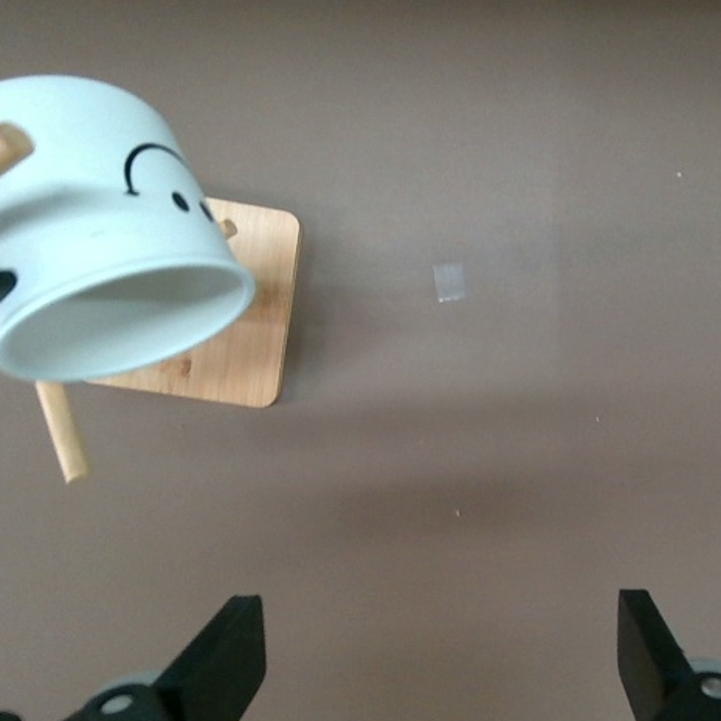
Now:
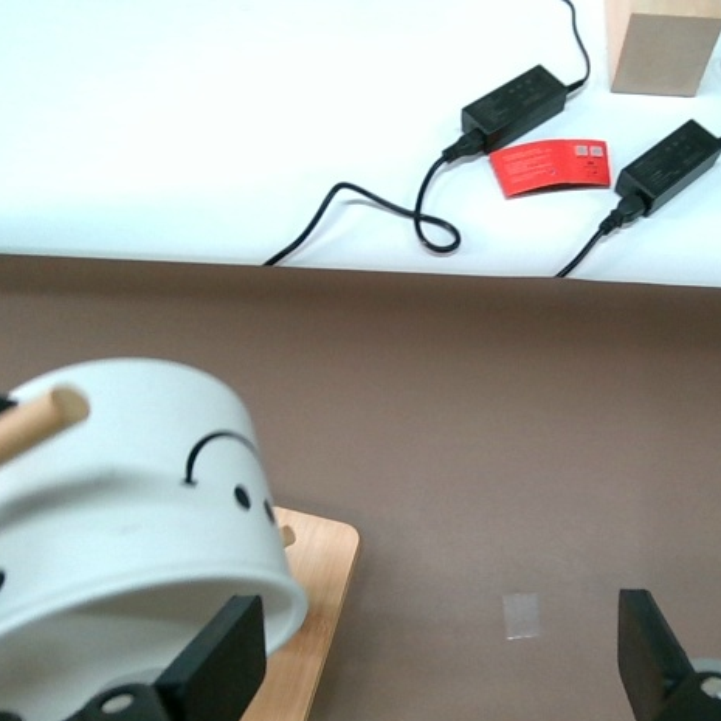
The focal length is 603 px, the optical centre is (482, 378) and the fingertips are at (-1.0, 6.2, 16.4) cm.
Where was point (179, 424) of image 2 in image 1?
[106, 139]
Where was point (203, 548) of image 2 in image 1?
[160, 244]
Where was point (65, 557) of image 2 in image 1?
[55, 257]
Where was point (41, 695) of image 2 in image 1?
[61, 358]
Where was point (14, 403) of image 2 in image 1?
out of view
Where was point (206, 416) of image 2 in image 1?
[128, 130]
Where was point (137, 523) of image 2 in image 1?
[100, 228]
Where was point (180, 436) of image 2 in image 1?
[111, 151]
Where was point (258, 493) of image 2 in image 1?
[193, 197]
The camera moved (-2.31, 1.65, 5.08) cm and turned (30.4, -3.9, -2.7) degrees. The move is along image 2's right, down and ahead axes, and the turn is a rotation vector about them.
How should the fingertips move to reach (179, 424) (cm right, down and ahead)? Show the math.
Match in image 1: (106, 139)
Lens distortion: small, but the point shifts too little to triangulate reliably
Depth by eye: about 18.6 cm
Right of the camera = (x - centre x) * depth / focal length = (179 - 482) * 18.6 / 603 = -9.3 cm
Down from the camera = (y - centre y) * depth / focal length = (424 - 378) * 18.6 / 603 = 1.4 cm
Offset = (right, down, depth) - fingertips = (-9.3, 1.4, 18.6) - (-1.0, 6.2, 16.4) = (-8.3, -4.8, 2.2) cm
Would closing now pinch that exact spot? no
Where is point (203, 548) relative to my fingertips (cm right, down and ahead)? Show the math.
Match in image 1: (160, 244)
Lens distortion: small
With the camera's turn undone = (160, 244) rotated by (-30.4, 3.9, 2.7) degrees = (205, 557)
Shift in y = 557 - 548 = 9 px, too small to triangulate
Depth by eye: about 16.0 cm
Right of the camera = (x - centre x) * depth / focal length = (203 - 482) * 16.0 / 603 = -7.4 cm
Down from the camera = (y - centre y) * depth / focal length = (548 - 378) * 16.0 / 603 = 4.5 cm
Offset = (right, down, depth) - fingertips = (-7.4, 4.5, 16.0) - (-1.0, 6.2, 16.4) = (-6.4, -1.7, -0.4) cm
Would closing now pinch that exact spot? no
